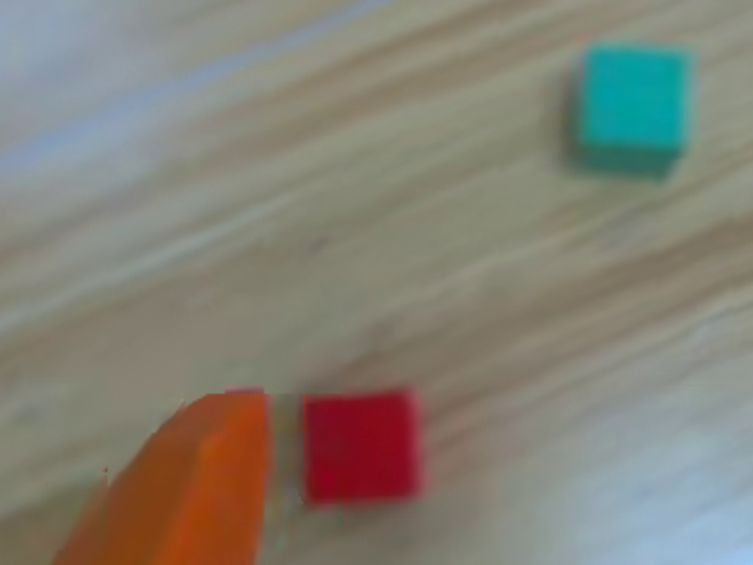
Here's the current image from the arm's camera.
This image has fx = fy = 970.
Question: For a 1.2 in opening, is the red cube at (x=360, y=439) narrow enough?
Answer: No.

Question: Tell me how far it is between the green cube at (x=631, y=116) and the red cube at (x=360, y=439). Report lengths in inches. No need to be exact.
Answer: 6

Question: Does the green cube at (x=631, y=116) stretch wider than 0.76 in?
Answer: Yes.

